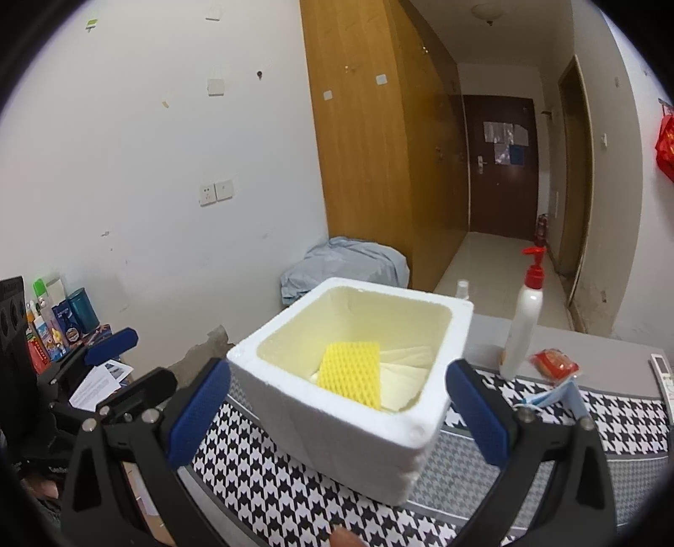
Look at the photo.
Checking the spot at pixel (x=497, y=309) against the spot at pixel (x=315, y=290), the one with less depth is the spot at pixel (x=315, y=290).
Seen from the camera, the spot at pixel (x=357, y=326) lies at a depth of 32.3 cm.
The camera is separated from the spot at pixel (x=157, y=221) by 82.5 cm.
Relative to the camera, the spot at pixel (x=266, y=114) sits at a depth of 110.7 cm.
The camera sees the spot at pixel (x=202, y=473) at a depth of 23.4 cm.
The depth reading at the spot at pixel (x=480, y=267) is 236.5 cm.
